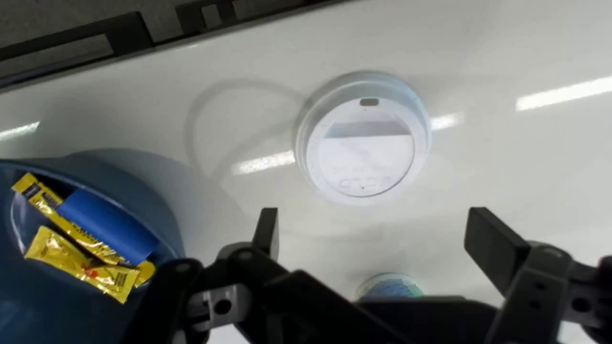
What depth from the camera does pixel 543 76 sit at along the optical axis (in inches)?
8.57

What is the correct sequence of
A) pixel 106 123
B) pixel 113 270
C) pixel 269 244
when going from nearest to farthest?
pixel 269 244, pixel 106 123, pixel 113 270

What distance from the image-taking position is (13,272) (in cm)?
25.8

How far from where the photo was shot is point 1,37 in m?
0.98

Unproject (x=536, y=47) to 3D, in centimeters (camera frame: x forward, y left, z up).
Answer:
(20.9, -13.6, 7.6)

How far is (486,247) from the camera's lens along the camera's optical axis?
14.3cm

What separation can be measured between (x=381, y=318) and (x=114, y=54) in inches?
13.27

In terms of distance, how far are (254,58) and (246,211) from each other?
0.11 m

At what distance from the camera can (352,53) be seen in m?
0.21

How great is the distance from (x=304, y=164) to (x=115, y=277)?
16.8 cm

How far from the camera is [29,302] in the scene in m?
0.26

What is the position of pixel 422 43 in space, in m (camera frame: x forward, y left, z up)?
(0.208, -0.068, 0.078)

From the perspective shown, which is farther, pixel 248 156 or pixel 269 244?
pixel 248 156

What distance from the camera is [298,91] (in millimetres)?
220

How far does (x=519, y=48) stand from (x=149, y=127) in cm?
23.6

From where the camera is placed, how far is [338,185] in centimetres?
23.4

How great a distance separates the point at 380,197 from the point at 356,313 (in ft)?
0.53

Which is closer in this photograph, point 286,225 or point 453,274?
point 286,225

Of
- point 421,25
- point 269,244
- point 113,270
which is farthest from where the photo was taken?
point 113,270

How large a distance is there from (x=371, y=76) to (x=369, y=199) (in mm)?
81

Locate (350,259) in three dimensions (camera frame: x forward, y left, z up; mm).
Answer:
(282, -34, -68)

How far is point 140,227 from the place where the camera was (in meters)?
0.24

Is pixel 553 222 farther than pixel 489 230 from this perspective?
Yes
